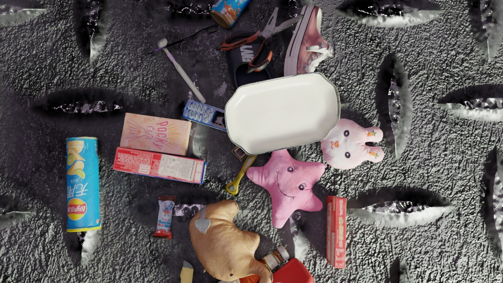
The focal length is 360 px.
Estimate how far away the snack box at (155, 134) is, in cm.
86.5
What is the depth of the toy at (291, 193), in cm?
83.3
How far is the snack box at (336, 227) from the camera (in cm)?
82.1
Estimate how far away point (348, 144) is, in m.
0.830
